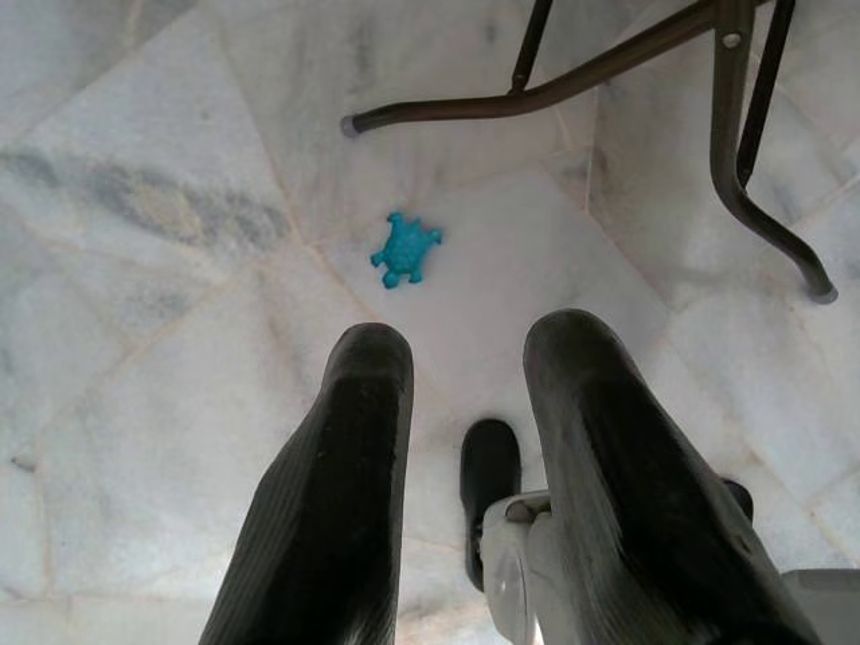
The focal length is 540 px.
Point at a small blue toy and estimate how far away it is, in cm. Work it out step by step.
Position in the image: (407, 245)
Edges: (386, 285), (420, 219)
Size in pixels = √((420 − 386)² + (285 − 219)²) = 74 px
True size ≈ 9.2 cm
Distance from the camera = focal length × true size / size in pixels = 540 × 9.2 / 74 = 67.1 cm
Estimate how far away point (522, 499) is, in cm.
41.3
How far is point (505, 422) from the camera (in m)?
0.657
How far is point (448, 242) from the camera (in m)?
0.675
